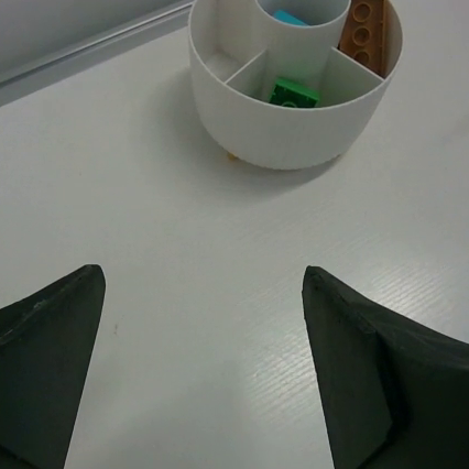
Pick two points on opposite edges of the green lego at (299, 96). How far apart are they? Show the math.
Actual size ≈ 3.0 cm
Edges: (273, 90), (318, 101)
Size in the image = sqrt((318 - 273)^2 + (101 - 90)^2) = 46 px
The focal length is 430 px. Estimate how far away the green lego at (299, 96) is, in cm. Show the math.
Depth = focal length * actual size / size in the image = 430 * 3.0 / 46 = 28.0 cm
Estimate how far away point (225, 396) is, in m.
0.284
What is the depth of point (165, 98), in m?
0.387
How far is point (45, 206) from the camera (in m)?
0.342
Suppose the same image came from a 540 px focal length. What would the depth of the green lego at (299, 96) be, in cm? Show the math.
Depth = focal length * actual size / size in the image = 540 * 3.0 / 46 = 35.2 cm
